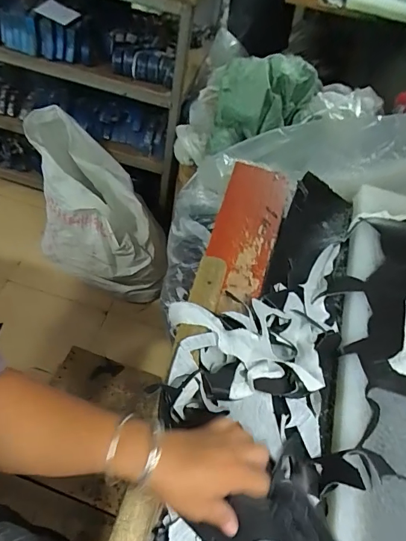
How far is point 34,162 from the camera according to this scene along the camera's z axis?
1873 mm

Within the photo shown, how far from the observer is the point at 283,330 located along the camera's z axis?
587 mm

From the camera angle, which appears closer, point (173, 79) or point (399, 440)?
point (399, 440)

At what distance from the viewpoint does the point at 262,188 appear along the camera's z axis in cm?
78.7

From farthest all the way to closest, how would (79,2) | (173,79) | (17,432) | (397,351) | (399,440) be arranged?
(173,79), (79,2), (397,351), (399,440), (17,432)

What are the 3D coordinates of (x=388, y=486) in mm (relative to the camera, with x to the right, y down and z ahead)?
(216, 256, 432)

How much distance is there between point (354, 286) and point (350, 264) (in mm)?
66

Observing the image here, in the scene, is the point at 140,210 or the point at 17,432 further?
the point at 140,210

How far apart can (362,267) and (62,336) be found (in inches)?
58.15

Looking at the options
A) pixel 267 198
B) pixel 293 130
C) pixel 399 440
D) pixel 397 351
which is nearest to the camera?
pixel 399 440

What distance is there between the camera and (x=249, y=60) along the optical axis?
1450 mm

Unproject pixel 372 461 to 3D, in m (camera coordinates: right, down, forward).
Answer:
(0.201, 0.231, 0.444)

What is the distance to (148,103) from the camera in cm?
161.7

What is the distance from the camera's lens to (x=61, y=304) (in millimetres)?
1734

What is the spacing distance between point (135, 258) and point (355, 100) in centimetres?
94.1

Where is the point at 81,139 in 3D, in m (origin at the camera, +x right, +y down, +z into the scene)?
(-0.480, -0.484, 1.584)

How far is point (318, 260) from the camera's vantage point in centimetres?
68.5

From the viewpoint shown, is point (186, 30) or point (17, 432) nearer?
point (17, 432)

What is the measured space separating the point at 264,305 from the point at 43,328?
1.458 meters

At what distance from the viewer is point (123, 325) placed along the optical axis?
69.89 inches

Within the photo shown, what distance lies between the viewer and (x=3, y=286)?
1.669 meters

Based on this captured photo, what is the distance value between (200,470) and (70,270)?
1471 mm

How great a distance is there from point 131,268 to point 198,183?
2.186ft
